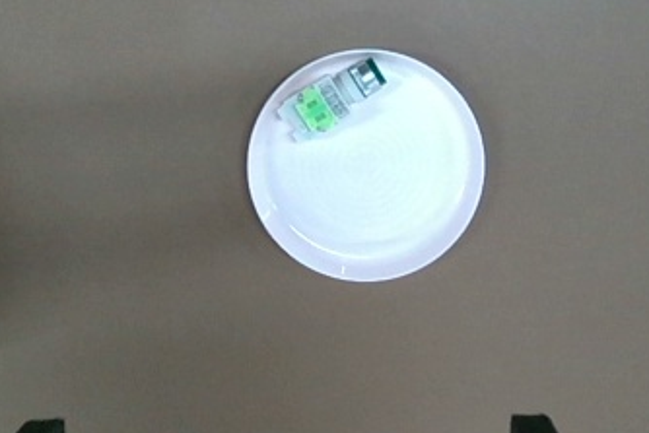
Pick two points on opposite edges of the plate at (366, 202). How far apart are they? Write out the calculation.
Real size ~ 18.4 cm
Opposite edges: (247, 166), (482, 166)
Apparent size = 482 - 247 = 235 px
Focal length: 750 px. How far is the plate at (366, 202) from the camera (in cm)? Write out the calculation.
Depth = focal length * real size / apparent size = 750 * 18.4 / 235 = 58.7 cm
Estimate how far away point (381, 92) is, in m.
0.59
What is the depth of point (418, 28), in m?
0.58
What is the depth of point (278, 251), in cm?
61.7
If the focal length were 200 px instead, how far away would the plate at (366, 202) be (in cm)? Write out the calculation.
Depth = focal length * real size / apparent size = 200 * 18.4 / 235 = 15.7 cm
